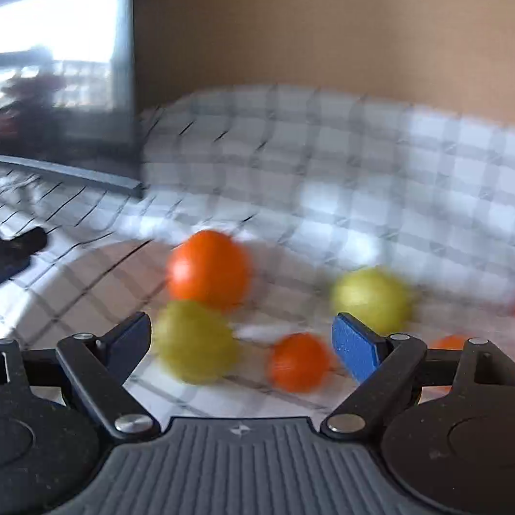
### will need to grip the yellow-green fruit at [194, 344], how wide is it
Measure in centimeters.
5.2 cm

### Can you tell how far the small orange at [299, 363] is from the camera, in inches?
8.9 in

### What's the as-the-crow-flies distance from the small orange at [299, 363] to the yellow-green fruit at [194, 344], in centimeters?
7.0 cm

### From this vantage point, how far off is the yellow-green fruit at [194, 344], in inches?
8.9 in

